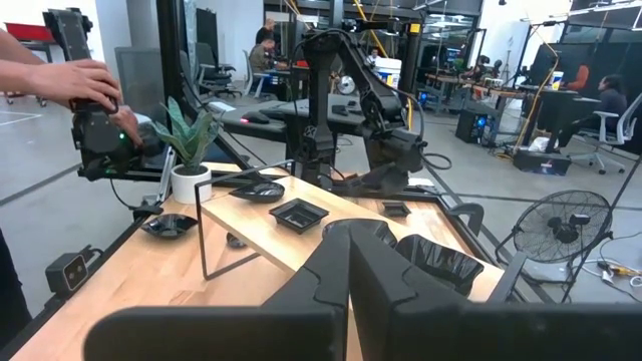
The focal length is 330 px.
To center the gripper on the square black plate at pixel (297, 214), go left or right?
left
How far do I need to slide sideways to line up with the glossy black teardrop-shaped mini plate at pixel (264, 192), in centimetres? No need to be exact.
left 10
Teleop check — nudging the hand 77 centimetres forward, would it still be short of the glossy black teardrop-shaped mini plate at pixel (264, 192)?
no
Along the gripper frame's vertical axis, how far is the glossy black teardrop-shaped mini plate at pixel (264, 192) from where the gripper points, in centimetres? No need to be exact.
down 14
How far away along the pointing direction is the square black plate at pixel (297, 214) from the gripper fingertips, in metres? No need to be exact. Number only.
0.32
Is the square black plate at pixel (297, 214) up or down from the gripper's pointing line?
down
